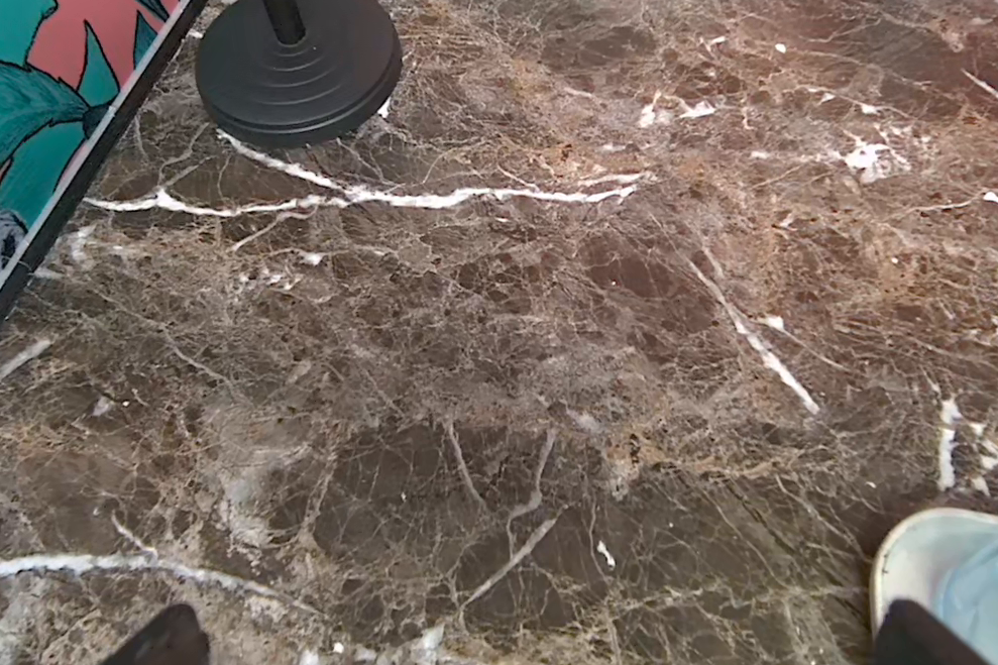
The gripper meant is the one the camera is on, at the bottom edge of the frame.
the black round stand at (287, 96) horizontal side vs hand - left
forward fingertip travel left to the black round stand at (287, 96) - 11.8 in
